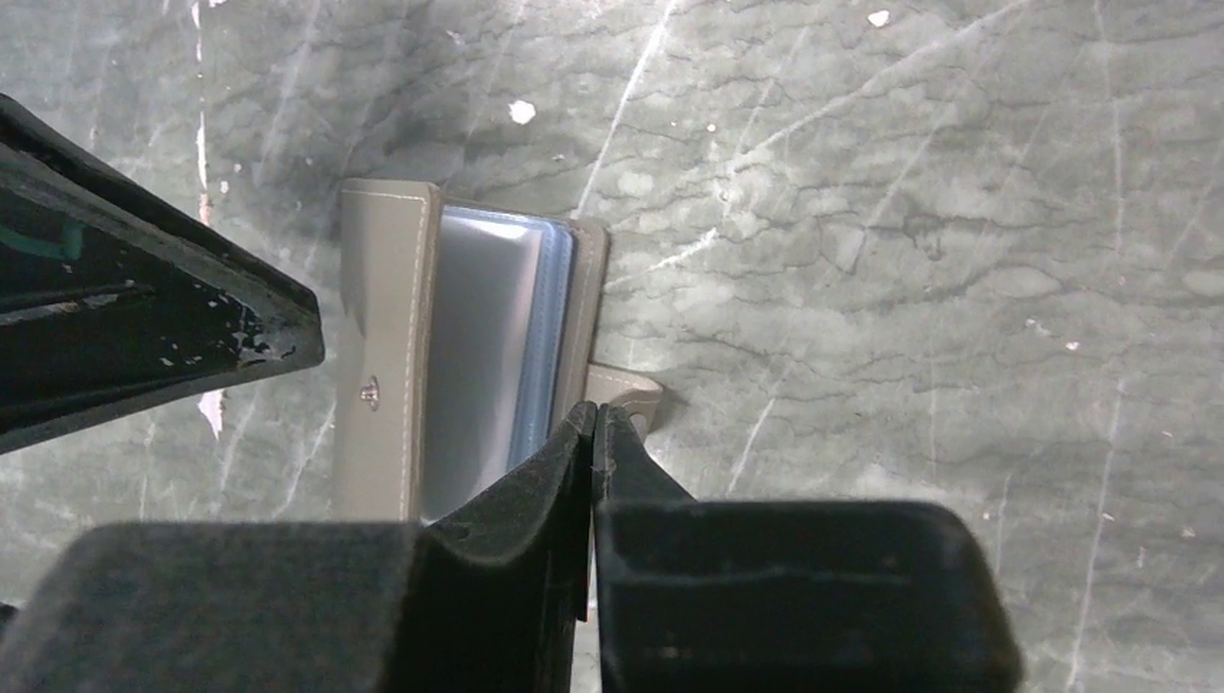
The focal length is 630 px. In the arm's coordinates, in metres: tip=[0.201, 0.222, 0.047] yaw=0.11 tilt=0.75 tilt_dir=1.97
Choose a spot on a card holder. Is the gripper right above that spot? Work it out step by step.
Card holder: pixel (388, 208)
Where the gripper would land: (638, 387)
Gap right in the image ≈ -0.058 m
Gap up in the image ≈ 0.051 m
Image right, in the arm's axes = (cos(yaw), sin(yaw)) = (cos(0.11), sin(0.11)) = (0.994, 0.110)
Image up, in the arm's axes = (-sin(yaw), cos(yaw)) = (-0.110, 0.994)
Move = gap right × image right + gap up × image up = -0.058 × (0.994, 0.110) + 0.051 × (-0.110, 0.994) = (-0.063, 0.044) m
New position = tip + move = (0.201, 0.222) + (-0.063, 0.044) = (0.138, 0.266) m
Length of the move = √((-0.063)² + 0.044²) = 0.077 m
Lined up (within 0.02 m)? 0.077 ≥ 0.02, so no
